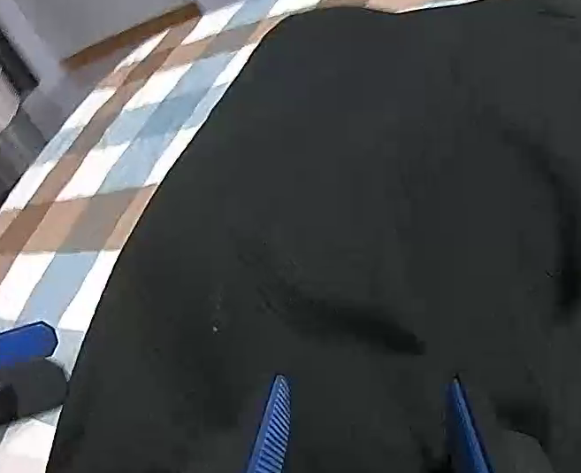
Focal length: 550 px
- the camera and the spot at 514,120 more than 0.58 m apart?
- no
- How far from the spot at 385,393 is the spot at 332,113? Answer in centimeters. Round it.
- approx. 18 cm
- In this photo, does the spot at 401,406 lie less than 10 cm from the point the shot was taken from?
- no
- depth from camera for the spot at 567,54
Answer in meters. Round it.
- approx. 0.27 m
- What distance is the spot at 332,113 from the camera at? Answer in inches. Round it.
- approx. 12 in
